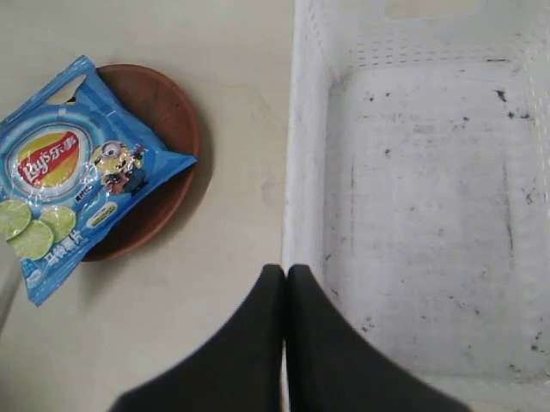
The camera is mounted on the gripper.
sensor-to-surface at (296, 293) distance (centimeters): 9.8
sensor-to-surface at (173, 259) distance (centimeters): 29.5
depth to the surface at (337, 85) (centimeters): 30.3
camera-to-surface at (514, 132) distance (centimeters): 27.0
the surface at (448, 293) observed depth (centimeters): 25.4
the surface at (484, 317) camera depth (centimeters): 24.7
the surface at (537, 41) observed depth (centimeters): 26.8
